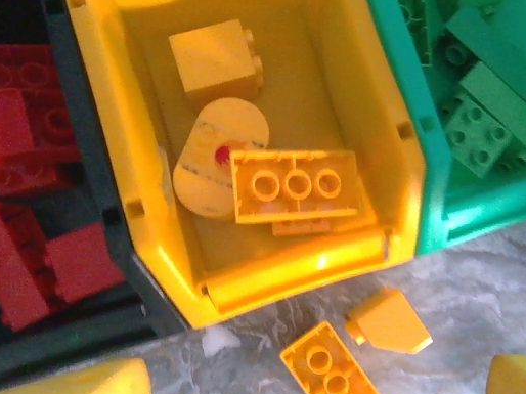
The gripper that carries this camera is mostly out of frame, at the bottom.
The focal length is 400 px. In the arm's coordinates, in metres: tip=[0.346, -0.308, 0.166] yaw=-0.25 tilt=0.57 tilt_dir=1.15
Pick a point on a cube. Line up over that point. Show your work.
Cube: at (216, 61)
Spot straight below the gripper: (291, 316)
Error right in the image ≈ -0.041 m
Error up in the image ≈ 0.135 m
Image right, in the arm's axes = (cos(yaw), sin(yaw)) = (cos(-0.25), sin(-0.25)) = (0.969, -0.247)
Image up, in the arm's axes = (-sin(yaw), cos(yaw)) = (0.247, 0.969)
Move = error right * image right + error up * image up = -0.041 * (0.969, -0.247) + 0.135 * (0.247, 0.969) = (-0.006, 0.141) m
New position = tip + move = (0.346, -0.308) + (-0.006, 0.141) = (0.340, -0.167) m
Distance to move = sqrt((-0.006)^2 + 0.141^2) = 0.141 m
Lined up to begin with (within 0.02 m)? 0.141 >= 0.02, so no
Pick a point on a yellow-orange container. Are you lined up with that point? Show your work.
Yellow-orange container: at (286, 274)
Spot straight below the gripper: (291, 316)
Error right in the image ≈ -0.004 m
Error up in the image ≈ 0.025 m
Image right, in the arm's axes = (cos(yaw), sin(yaw)) = (cos(-0.25), sin(-0.25)) = (0.969, -0.247)
Image up, in the arm's axes = (-sin(yaw), cos(yaw)) = (0.247, 0.969)
Move = error right * image right + error up * image up = -0.004 * (0.969, -0.247) + 0.025 * (0.247, 0.969) = (0.002, 0.025) m
New position = tip + move = (0.346, -0.308) + (0.002, 0.025) = (0.348, -0.283) m
Distance to move = sqrt(0.002^2 + 0.025^2) = 0.025 m
Lined up (within 0.02 m)? 0.025 >= 0.02, so no
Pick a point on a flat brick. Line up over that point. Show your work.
Flat brick: at (296, 186)
Spot straight below the gripper: (291, 316)
Error right in the image ≈ 0.000 m
Error up in the image ≈ 0.067 m
Image right, in the arm's axes = (cos(yaw), sin(yaw)) = (cos(-0.25), sin(-0.25)) = (0.969, -0.247)
Image up, in the arm's axes = (-sin(yaw), cos(yaw)) = (0.247, 0.969)
Move = error right * image right + error up * image up = 0.000 * (0.969, -0.247) + 0.067 * (0.247, 0.969) = (0.017, 0.065) m
New position = tip + move = (0.346, -0.308) + (0.017, 0.065) = (0.363, -0.243) m
Distance to move = sqrt(0.017^2 + 0.065^2) = 0.067 m
Lined up to begin with (within 0.02 m)? 0.067 >= 0.02, so no
